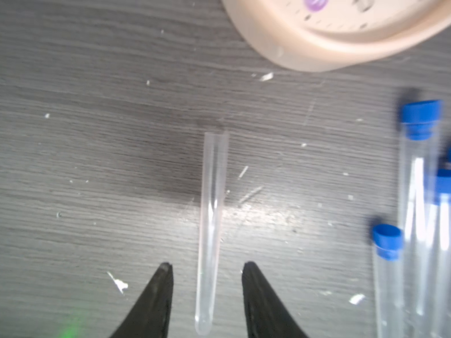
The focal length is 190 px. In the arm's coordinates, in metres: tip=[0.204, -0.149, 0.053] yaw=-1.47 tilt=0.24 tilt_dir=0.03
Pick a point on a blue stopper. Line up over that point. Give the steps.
Blue stopper: at (387, 234)
Spot straight below the gripper: (200, 225)
Gap right in the picture: about 0.126 m
Gap up in the picture: about -0.001 m
Picture right, in the arm's axes = (cos(yaw), sin(yaw)) = (cos(-1.47), sin(-1.47)) = (0.101, -0.995)
Picture up, in the arm's axes = (-sin(yaw), cos(yaw)) = (0.995, 0.101)
Move = gap right * picture right + gap up * picture up = 0.126 * (0.101, -0.995) + (-0.001) * (0.995, 0.101) = (0.012, -0.125) m
Goal = tip + move = (0.204, -0.149) + (0.012, -0.125) = (0.216, -0.274) m
Distance to move = sqrt(0.012^2 + (-0.125)^2) = 0.126 m
Lined up to begin with (within 0.02 m)? 0.126 >= 0.02, so no
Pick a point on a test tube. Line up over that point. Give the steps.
Test tube: at (215, 146)
Spot straight below the gripper: (200, 225)
Gap right in the picture: about 0.010 m
Gap up in the picture: about 0.055 m
Picture right, in the arm's axes = (cos(yaw), sin(yaw)) = (cos(-1.47), sin(-1.47)) = (0.101, -0.995)
Picture up, in the arm's axes = (-sin(yaw), cos(yaw)) = (0.995, 0.101)
Move = gap right * picture right + gap up * picture up = 0.010 * (0.101, -0.995) + 0.055 * (0.995, 0.101) = (0.056, -0.004) m
Goal = tip + move = (0.204, -0.149) + (0.056, -0.004) = (0.260, -0.153) m
Distance to move = sqrt(0.056^2 + (-0.004)^2) = 0.056 m
Lined up to begin with (within 0.02 m)? 0.056 >= 0.02, so no
